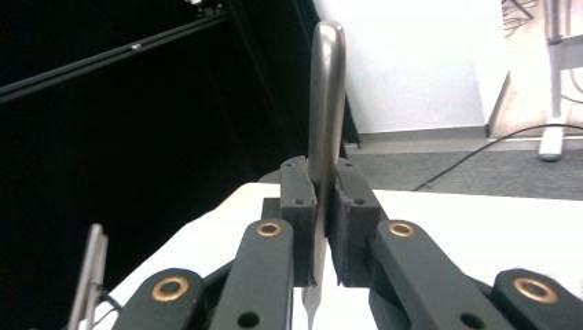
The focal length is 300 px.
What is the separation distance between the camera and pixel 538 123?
4.995ft

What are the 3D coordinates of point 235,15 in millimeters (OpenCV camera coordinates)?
(-257, -693, 1387)

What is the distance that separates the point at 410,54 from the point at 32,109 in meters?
1.675

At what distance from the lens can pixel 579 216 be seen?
0.319 meters

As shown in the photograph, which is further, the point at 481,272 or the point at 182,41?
the point at 182,41

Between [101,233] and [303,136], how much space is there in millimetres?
1412

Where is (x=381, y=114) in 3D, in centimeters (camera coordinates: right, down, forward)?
(57.7, -31.7, 190.4)

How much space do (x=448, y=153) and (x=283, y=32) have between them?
106.5 cm

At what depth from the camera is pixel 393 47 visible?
1.637 meters

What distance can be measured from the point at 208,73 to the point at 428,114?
1243mm

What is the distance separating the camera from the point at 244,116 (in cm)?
158.3

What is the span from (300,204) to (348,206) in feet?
0.042

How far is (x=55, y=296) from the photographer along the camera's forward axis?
100.4 centimetres

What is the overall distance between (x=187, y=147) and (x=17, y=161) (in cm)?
59.5

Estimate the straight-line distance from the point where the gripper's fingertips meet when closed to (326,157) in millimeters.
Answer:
28

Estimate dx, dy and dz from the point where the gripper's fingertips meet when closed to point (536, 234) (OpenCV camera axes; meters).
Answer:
(0.241, 0.064, 0.189)

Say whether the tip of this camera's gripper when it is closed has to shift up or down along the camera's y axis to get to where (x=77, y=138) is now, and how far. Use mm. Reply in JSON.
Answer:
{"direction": "up", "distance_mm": 101}

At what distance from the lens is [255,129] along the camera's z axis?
163.2cm

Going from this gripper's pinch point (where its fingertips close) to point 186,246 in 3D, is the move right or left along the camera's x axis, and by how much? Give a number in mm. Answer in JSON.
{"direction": "left", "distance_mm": 203}

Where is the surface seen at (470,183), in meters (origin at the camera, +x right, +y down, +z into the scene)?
(0.810, 0.086, 1.339)

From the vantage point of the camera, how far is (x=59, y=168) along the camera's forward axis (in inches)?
40.31

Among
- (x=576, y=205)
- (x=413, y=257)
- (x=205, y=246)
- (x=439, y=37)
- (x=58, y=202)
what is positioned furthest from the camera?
(x=439, y=37)

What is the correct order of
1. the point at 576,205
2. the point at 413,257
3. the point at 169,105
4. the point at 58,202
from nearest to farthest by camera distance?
the point at 413,257 → the point at 576,205 → the point at 58,202 → the point at 169,105

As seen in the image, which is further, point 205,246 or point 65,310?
point 65,310

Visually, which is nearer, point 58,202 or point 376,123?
point 58,202

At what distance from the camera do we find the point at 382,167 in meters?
1.746

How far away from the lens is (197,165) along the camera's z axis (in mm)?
1428
